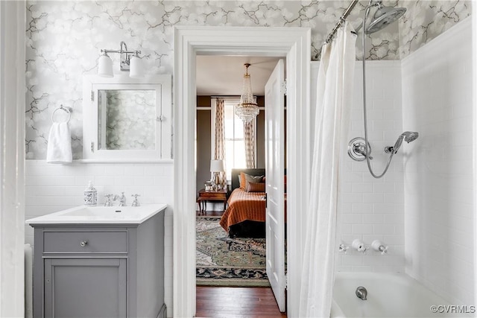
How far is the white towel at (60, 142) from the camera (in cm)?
205.3
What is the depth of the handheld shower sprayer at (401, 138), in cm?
185.3
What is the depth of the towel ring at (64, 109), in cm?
213.1
